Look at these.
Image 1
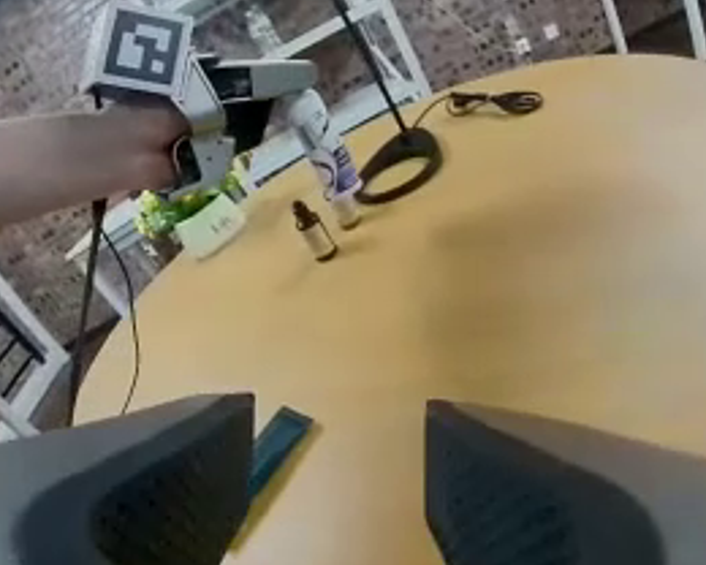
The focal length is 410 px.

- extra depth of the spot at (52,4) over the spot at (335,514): 1526 mm
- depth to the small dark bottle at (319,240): 494 mm
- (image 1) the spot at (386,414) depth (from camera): 296 mm
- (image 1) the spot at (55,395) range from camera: 2582 mm
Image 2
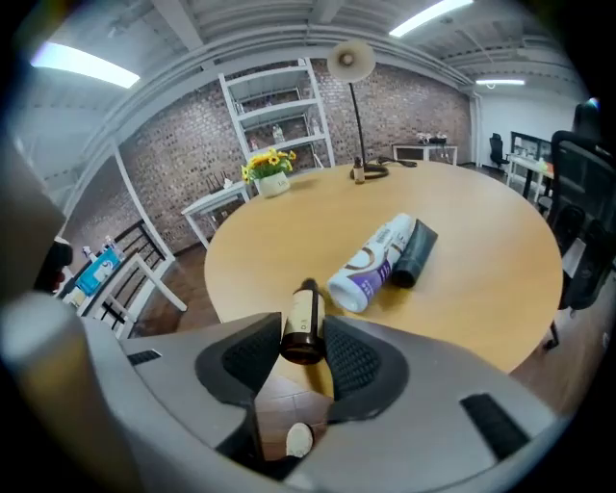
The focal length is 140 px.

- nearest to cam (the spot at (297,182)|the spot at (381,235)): The spot at (381,235)
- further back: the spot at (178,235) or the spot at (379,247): The spot at (178,235)
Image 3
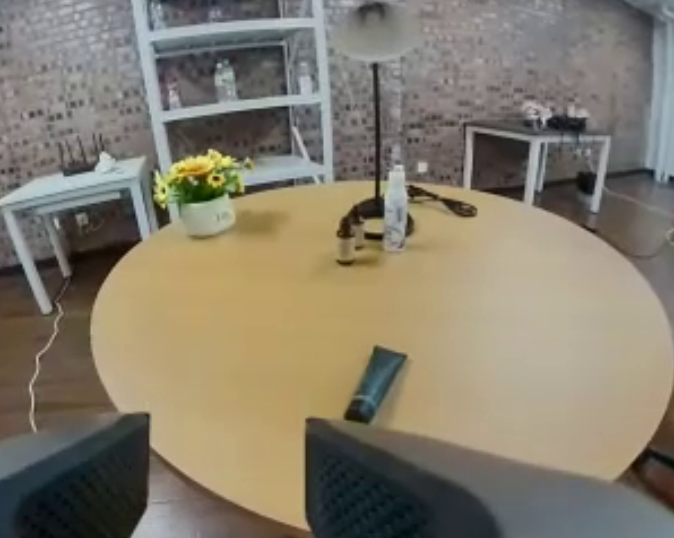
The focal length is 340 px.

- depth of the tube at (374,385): 332 mm
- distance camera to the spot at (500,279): 560 mm
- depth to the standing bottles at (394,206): 601 mm
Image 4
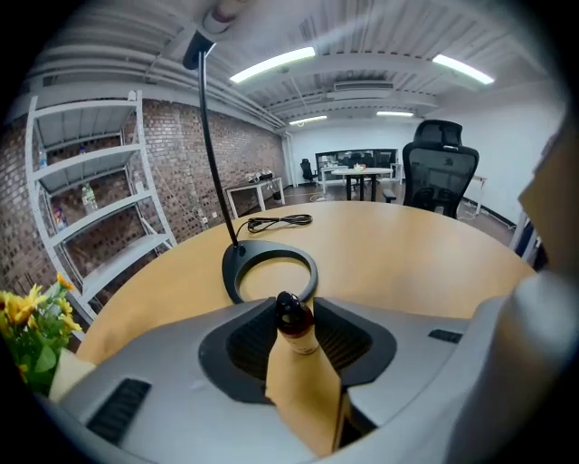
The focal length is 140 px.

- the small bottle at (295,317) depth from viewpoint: 95 mm
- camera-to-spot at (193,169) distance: 1814 mm
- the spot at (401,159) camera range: 4044 mm
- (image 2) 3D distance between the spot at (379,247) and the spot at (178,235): 3213 mm
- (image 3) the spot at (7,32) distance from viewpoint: 1309 mm
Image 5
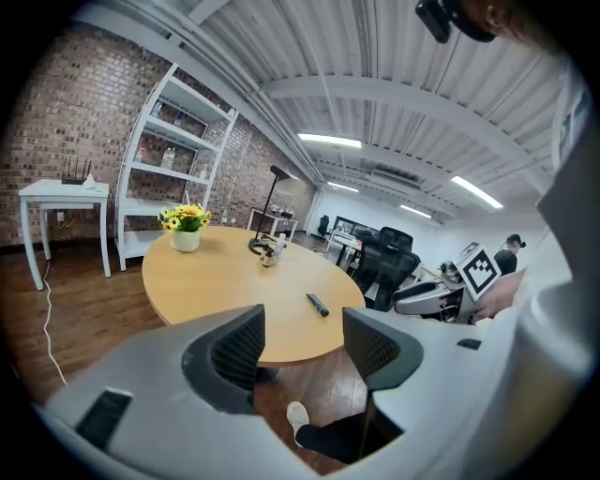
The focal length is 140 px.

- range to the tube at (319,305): 435 mm
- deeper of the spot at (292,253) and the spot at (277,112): The spot at (277,112)
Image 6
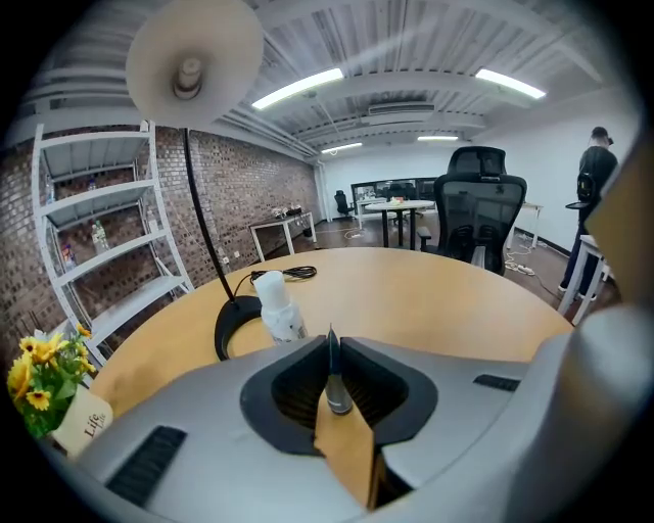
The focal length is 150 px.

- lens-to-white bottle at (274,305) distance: 136 mm
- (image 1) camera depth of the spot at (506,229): 382 mm
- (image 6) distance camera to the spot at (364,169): 4688 mm
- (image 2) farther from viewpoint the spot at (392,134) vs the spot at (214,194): The spot at (392,134)
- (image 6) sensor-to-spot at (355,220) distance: 5171 mm
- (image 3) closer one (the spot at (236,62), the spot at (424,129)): The spot at (236,62)
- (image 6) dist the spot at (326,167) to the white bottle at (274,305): 5776 mm
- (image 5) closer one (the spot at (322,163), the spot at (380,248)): The spot at (380,248)
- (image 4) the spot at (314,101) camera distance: 3062 mm
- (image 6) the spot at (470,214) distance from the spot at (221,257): 2746 mm
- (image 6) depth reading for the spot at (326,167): 4945 mm
